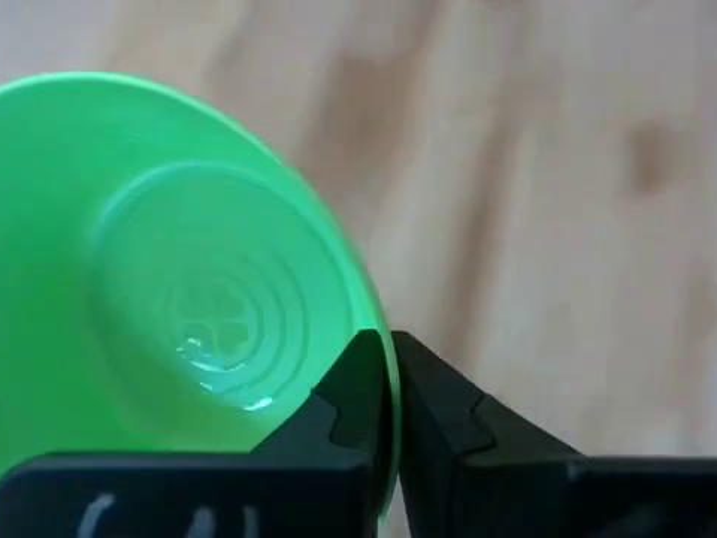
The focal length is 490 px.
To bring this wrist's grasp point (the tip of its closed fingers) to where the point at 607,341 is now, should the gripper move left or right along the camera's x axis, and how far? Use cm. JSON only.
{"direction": "right", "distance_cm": 9.1}

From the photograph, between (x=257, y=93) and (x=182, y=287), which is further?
(x=257, y=93)

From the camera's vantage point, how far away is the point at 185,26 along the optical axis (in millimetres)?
200

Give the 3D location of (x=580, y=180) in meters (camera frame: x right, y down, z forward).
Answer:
(0.095, -0.038, 0.210)

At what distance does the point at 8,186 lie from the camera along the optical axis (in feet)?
0.36

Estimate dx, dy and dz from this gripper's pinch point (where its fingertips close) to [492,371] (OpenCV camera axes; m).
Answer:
(0.043, 0.019, 0.075)

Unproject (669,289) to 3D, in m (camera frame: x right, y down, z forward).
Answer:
(0.130, 0.008, 0.204)

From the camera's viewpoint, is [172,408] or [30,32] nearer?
[172,408]

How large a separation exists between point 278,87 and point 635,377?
0.607 ft

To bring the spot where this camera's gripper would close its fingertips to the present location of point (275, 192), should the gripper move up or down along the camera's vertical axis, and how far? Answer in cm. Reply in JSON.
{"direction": "up", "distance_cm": 3.8}

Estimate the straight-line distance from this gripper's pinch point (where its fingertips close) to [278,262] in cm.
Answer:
3.7

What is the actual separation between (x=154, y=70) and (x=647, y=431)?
0.791 ft

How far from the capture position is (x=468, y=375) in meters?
0.18

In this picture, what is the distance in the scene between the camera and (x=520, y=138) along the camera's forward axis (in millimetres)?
210

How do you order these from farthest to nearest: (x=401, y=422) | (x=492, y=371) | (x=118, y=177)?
(x=492, y=371)
(x=118, y=177)
(x=401, y=422)

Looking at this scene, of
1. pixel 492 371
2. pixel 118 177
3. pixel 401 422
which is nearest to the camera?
pixel 401 422

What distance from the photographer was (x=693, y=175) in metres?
0.22

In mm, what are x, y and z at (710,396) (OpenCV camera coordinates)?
(141, 51, 195)

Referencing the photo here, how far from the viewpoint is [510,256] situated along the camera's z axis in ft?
0.64

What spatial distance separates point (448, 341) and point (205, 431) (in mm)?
95

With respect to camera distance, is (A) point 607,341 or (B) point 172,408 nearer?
(B) point 172,408

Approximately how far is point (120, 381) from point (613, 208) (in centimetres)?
20.0

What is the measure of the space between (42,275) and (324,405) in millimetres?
96

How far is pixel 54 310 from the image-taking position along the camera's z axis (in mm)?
126

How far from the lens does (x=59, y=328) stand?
127mm

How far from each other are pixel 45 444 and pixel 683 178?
0.851 feet

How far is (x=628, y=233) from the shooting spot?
0.679 ft
